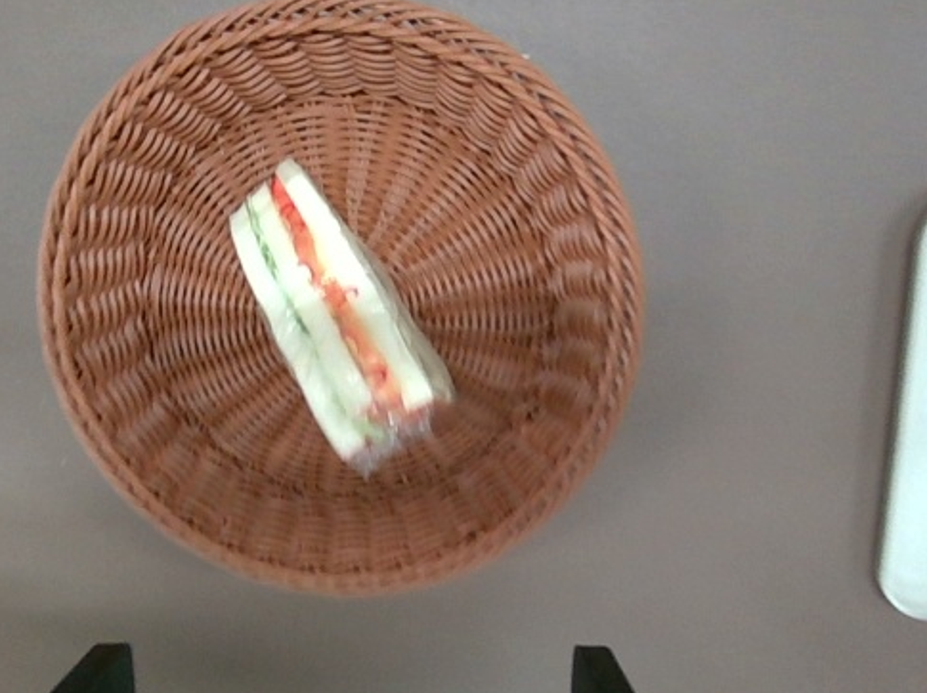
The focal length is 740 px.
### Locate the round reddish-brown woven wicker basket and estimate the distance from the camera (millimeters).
(x=163, y=180), 374 mm

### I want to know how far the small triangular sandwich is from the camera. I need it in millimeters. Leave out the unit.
313

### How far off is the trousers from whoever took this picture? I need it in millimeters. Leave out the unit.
not in this picture

